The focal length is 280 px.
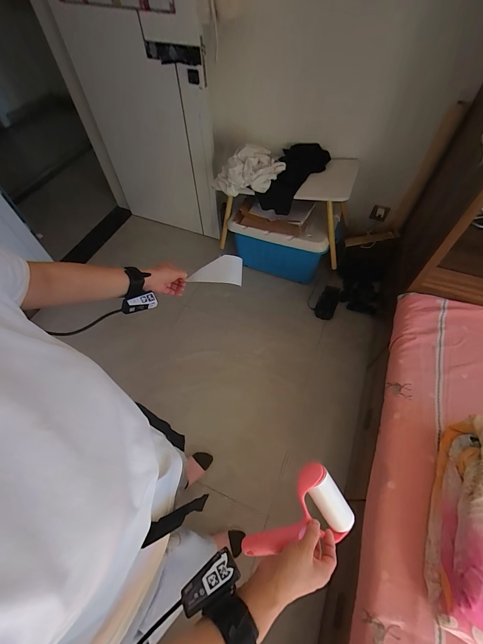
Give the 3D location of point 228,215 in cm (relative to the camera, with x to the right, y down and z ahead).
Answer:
(-8.0, -64.9, 172.0)

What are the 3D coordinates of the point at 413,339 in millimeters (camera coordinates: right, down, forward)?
(639, 64, 1055)

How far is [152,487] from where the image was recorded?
1.093 ft

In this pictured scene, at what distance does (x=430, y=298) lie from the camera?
3.729 ft

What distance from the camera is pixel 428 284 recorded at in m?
1.133

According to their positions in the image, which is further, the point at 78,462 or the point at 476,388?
the point at 476,388

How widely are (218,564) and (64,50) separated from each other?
2.282 metres

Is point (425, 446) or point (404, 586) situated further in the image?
point (425, 446)

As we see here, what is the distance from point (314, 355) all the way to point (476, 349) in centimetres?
70.8

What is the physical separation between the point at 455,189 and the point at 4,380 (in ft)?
5.191

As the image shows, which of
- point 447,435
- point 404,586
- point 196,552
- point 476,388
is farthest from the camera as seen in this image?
point 476,388

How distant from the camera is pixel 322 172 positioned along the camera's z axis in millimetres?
1421

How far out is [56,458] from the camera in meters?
0.213

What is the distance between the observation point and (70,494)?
0.212m

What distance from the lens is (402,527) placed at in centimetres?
75.7

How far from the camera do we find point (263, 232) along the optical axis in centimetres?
152.1

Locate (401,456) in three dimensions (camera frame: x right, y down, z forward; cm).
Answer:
(48.6, 40.8, 85.8)

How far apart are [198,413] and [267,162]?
130.7 centimetres

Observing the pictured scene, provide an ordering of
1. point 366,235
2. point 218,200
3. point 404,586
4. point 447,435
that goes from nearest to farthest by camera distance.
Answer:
point 404,586 < point 447,435 < point 366,235 < point 218,200

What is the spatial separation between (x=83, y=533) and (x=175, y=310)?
152.7 cm

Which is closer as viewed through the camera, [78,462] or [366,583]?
[78,462]

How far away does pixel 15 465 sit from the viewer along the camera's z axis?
0.187m

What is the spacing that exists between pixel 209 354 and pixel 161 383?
0.969ft
